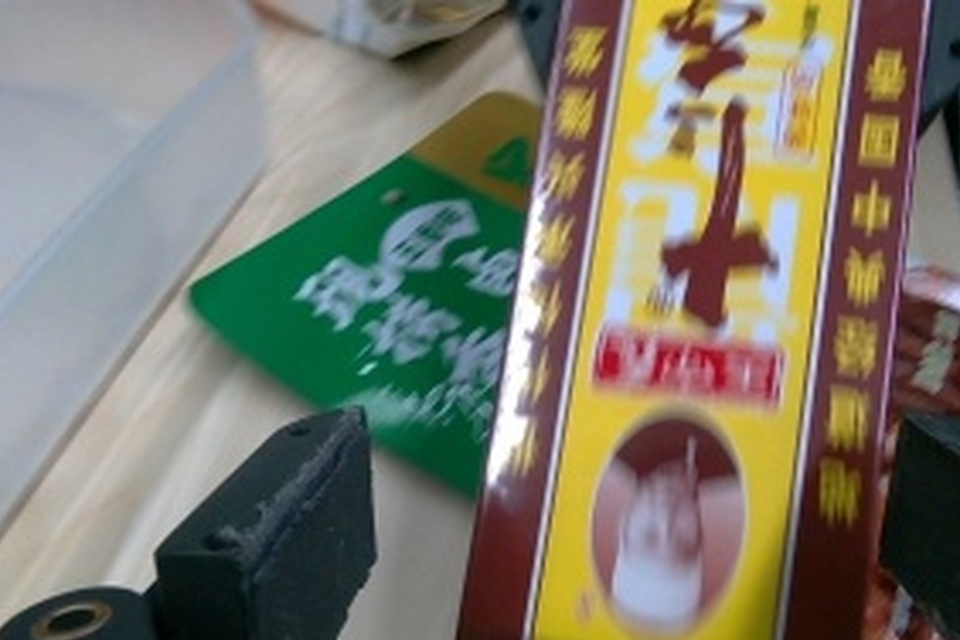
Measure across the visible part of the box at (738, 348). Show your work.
Actual span ≈ 5.5 cm
Edges: (516, 317), (887, 370)
Span in the image = √((887 − 516)² + (370 − 317)²) = 375 px
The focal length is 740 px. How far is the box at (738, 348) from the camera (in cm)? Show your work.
Depth = focal length × actual span ÷ span in the image = 740 × 5.5 ÷ 375 = 10.9 cm
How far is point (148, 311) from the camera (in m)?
0.210
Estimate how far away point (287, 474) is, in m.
0.077
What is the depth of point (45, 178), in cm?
26.0
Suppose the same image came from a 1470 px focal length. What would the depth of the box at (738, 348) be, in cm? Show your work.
Depth = focal length × actual span ÷ span in the image = 1470 × 5.5 ÷ 375 = 21.6 cm
